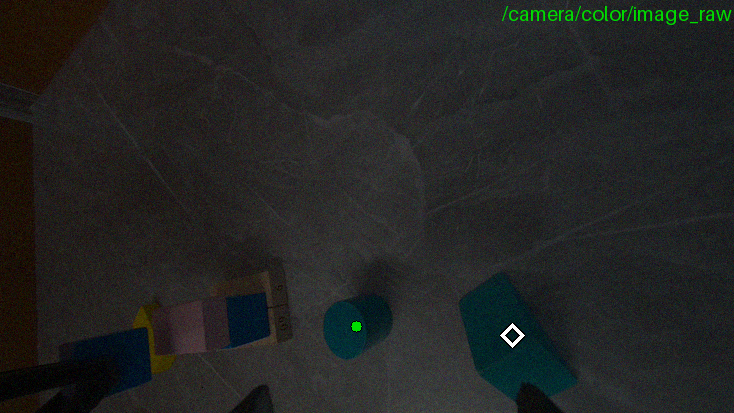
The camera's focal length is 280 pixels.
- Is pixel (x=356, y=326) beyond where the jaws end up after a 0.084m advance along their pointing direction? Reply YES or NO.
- NO
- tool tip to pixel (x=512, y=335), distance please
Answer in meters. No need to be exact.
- about 0.06m
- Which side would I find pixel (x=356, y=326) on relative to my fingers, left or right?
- left
